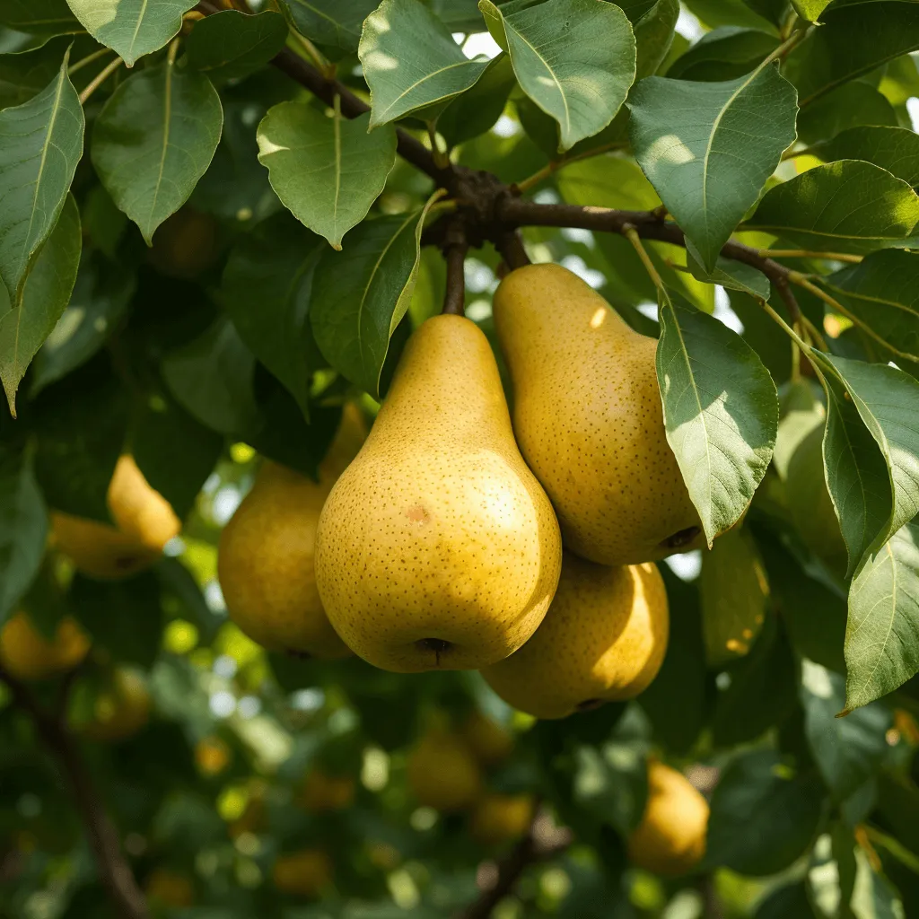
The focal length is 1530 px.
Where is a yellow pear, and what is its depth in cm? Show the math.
Position in the image: (437, 520)
Opposite edges: (426, 668), (451, 315)
Size in pixels = sqrt((451 - 426)^2 + (668 - 315)^2) = 354 px
Real size: about 10.7 cm
Depth = focal length * real size / size in pixels = 1530 * 10.7 / 354 = 46.2 cm
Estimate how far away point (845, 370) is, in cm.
47.6
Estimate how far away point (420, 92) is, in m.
0.448
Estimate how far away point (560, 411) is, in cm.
49.0
